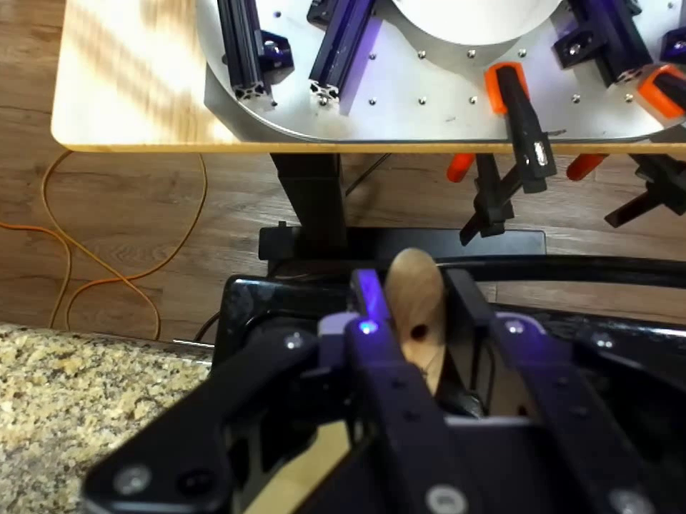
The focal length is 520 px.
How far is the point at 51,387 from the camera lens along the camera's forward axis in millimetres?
432

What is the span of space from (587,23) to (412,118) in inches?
5.92

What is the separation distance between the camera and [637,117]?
0.42m

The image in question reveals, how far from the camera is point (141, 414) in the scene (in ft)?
1.40

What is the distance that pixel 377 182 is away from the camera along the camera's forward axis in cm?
135.2

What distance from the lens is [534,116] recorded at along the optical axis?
0.39m

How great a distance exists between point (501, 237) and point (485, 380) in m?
1.17

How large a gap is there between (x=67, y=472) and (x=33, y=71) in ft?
4.60

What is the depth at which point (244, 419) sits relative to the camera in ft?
0.31

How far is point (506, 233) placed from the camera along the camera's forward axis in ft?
4.09

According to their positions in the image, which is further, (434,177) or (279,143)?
(434,177)

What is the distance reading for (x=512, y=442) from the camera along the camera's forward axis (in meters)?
0.09

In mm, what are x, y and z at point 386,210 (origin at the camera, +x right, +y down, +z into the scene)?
(108, -119, 1336)

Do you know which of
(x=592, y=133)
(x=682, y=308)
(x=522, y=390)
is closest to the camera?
(x=522, y=390)

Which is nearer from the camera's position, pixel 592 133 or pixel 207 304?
pixel 592 133

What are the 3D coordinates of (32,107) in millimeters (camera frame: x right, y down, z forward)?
(-865, -417, 1424)

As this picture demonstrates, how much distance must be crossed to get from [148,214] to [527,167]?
45.81 inches

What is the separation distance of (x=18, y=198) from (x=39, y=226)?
0.340ft

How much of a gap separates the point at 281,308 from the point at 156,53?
254 mm

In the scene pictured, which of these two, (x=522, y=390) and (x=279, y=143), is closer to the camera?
(x=522, y=390)

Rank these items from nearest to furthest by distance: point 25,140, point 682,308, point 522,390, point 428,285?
point 522,390
point 428,285
point 682,308
point 25,140

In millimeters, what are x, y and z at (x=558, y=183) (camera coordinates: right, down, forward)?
(543, -185, 1352)

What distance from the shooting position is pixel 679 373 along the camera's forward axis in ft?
0.37
